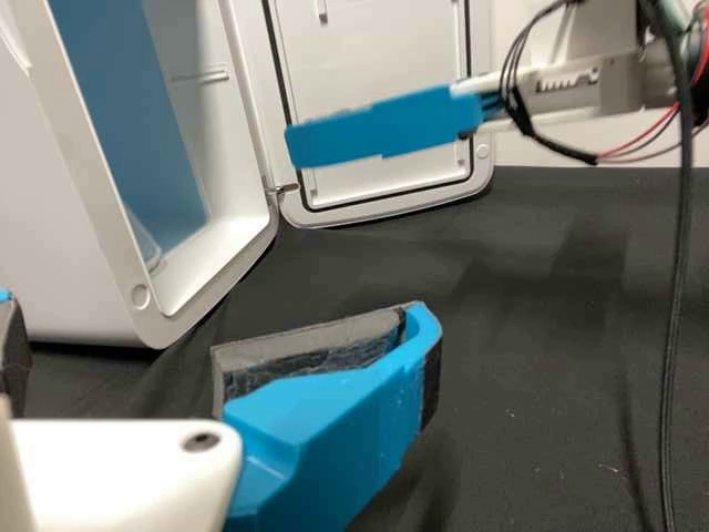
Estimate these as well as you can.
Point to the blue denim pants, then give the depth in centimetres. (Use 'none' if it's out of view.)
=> none
